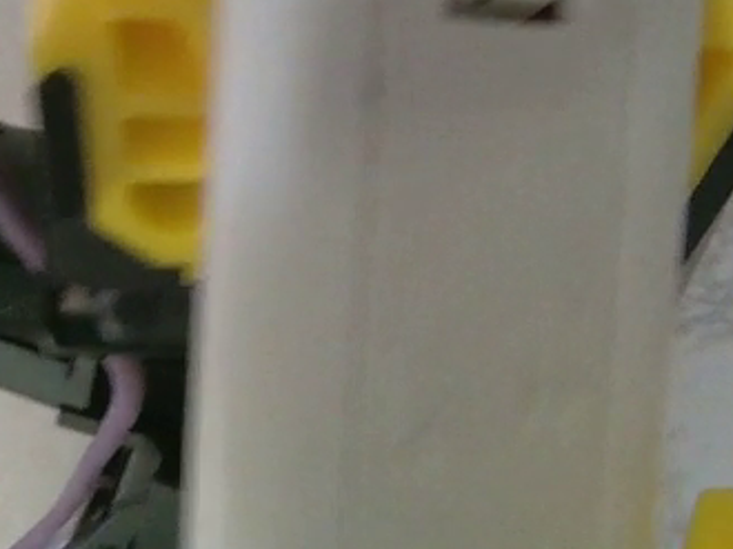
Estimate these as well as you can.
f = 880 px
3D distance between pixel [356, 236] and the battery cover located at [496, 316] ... 1.5 centimetres
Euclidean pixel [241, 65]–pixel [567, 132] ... 2.9 centimetres
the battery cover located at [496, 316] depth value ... 8.0 centimetres
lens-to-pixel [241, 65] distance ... 7.6 centimetres
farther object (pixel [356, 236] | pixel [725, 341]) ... Pixel [725, 341]
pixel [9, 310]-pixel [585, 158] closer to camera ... Pixel [585, 158]
